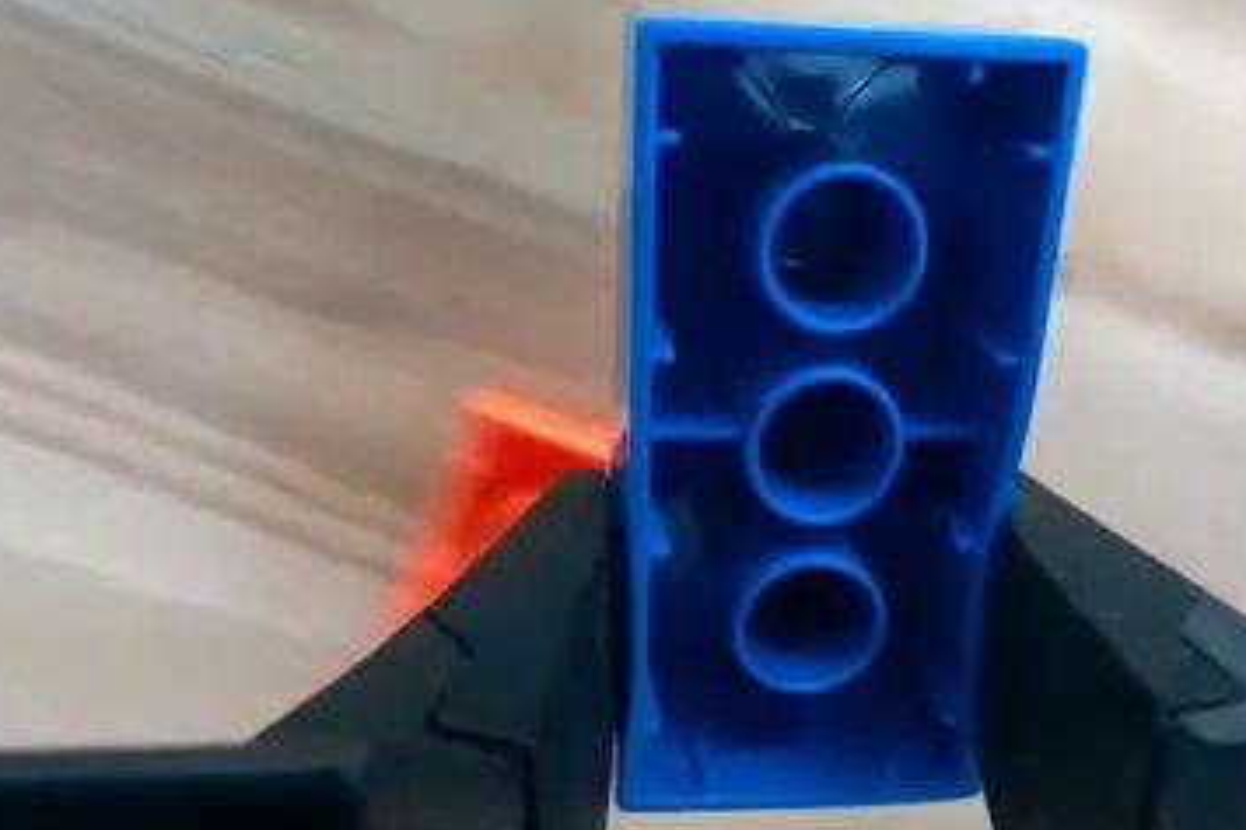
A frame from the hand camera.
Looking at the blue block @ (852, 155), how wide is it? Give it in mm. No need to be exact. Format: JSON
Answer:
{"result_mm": 30}
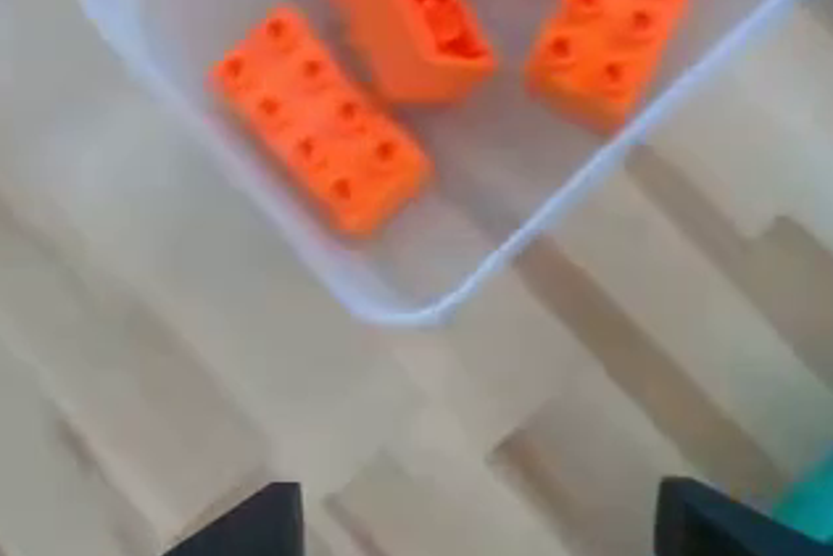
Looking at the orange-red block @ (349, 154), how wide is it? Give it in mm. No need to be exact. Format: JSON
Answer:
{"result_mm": 30}
